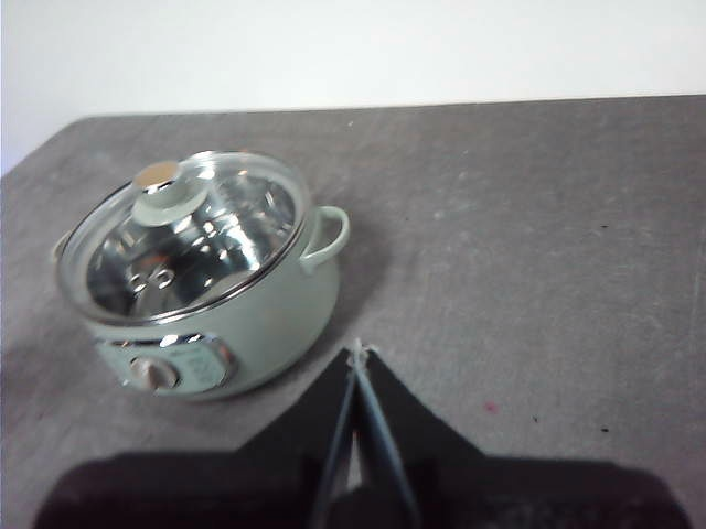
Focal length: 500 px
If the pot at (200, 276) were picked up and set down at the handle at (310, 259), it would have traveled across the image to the right.
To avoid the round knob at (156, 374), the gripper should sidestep right.
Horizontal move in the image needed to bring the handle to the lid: left.
